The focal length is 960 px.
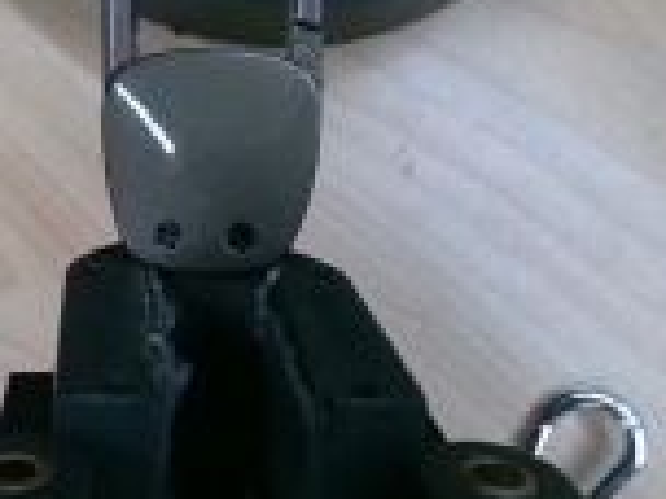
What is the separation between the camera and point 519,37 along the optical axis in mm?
232

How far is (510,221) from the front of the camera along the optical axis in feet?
0.745

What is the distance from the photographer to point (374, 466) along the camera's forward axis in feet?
0.242

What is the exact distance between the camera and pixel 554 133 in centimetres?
23.2

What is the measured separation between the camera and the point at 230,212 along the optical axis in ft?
0.264

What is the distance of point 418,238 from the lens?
0.728 ft

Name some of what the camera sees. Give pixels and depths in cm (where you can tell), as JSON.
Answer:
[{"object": "metal keychain", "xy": [212, 151], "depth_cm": 7.8}, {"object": "small ring", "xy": [593, 426]}]

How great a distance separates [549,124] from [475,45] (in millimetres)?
24

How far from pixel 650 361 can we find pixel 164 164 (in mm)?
177

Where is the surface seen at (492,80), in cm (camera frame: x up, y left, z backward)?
(3.8, -3.4, -23.0)

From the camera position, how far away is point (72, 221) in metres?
0.205

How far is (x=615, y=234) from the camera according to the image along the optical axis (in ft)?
0.762

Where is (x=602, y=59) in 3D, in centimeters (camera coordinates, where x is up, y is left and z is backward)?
(4.3, -5.9, -23.6)

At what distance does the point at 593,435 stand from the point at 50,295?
0.124 m
